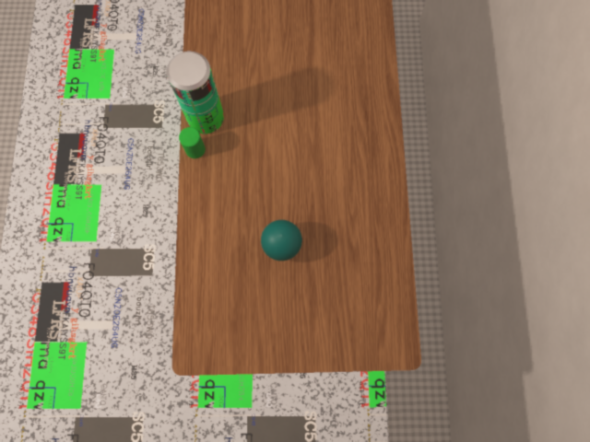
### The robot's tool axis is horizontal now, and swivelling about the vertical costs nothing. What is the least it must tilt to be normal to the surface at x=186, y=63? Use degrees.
90

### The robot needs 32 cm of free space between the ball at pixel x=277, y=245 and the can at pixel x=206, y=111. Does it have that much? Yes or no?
No.

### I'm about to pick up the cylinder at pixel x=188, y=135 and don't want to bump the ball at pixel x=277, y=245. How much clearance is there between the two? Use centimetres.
14

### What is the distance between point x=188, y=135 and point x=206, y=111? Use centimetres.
4

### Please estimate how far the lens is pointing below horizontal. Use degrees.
75

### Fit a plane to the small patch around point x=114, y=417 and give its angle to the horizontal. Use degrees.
0

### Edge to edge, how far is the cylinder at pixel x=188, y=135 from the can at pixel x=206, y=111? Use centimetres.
1

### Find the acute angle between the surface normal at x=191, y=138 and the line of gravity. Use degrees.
1

